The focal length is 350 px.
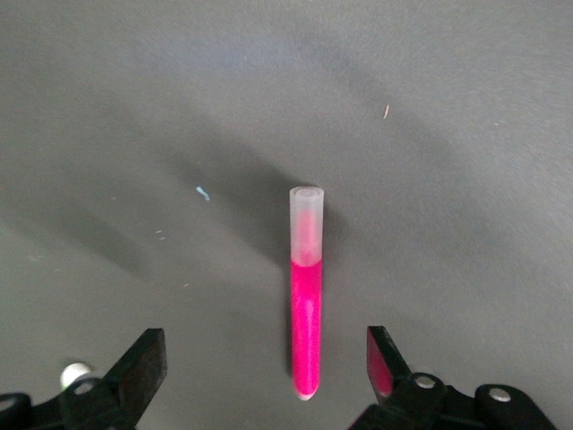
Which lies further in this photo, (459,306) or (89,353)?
(89,353)

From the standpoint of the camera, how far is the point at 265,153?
161 millimetres

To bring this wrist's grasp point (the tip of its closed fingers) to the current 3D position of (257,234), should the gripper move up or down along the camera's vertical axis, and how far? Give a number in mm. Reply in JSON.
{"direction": "up", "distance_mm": 54}

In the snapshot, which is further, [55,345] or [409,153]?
[55,345]

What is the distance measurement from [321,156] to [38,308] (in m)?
0.202

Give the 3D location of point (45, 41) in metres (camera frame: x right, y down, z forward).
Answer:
(-0.106, -0.077, 0.149)

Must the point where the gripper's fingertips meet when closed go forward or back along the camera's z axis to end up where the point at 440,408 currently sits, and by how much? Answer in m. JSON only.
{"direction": "back", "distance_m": 0.069}

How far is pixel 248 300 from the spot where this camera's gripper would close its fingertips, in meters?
0.040

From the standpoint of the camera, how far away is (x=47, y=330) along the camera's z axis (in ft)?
0.739

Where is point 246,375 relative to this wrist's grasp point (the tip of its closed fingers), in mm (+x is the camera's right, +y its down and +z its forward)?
(-17, 40, 61)

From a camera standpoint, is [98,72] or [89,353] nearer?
[98,72]

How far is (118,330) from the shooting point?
219 mm

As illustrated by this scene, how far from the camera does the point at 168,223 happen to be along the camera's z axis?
18.2 centimetres

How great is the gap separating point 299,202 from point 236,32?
7.6 cm

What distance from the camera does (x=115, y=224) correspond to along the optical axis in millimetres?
185

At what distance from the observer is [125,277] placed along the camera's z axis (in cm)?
20.0

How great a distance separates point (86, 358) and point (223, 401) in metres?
0.097

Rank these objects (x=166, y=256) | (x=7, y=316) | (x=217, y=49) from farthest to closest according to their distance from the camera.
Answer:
(x=7, y=316), (x=166, y=256), (x=217, y=49)

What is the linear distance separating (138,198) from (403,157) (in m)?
0.132

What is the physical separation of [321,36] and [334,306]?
136 mm

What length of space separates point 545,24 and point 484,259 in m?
0.103

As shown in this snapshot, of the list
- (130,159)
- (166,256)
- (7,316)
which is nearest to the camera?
(130,159)

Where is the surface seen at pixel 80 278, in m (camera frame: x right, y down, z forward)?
(-0.124, 0.035, 0.204)

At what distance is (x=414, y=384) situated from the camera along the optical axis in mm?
104

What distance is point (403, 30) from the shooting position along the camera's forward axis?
0.134 m

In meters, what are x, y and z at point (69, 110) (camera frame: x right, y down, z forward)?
(-0.103, -0.051, 0.161)

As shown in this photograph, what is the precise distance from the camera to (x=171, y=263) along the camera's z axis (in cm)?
19.3
